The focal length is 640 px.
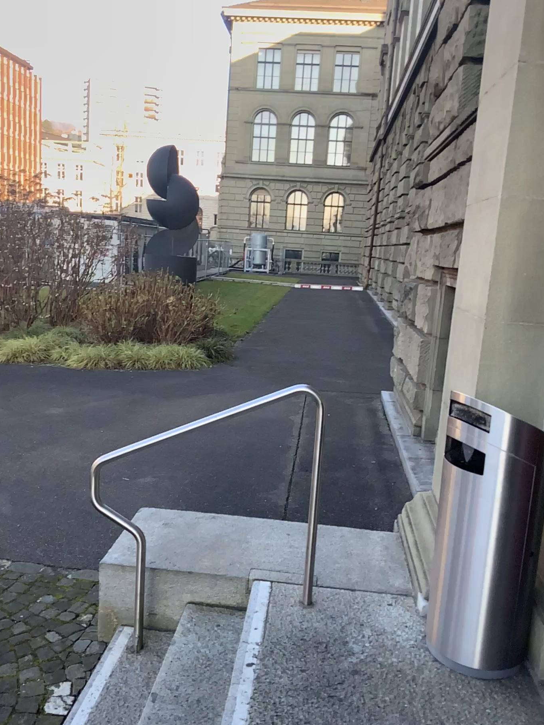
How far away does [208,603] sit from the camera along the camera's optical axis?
3017mm

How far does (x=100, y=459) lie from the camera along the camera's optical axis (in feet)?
8.79

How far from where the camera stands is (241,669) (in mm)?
2310

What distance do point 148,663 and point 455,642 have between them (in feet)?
4.22

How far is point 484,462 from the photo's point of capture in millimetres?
2262

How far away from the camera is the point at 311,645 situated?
2.51 meters

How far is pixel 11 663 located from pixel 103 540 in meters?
1.25

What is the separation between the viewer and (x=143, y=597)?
3032 mm

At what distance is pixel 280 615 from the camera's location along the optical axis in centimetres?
271

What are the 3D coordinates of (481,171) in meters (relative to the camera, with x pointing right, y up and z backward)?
(0.90, 0.82, -2.71)

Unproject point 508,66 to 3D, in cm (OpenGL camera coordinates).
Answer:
(95, 118, -253)

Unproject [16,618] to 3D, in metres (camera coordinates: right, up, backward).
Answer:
(-1.28, -1.29, -3.21)

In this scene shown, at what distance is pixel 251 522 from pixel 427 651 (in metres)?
1.31

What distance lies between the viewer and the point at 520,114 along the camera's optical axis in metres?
2.50

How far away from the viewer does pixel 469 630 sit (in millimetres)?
2351

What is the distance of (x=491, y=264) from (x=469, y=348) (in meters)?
0.39

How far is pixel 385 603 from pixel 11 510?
283 centimetres

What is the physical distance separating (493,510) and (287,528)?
59.8 inches
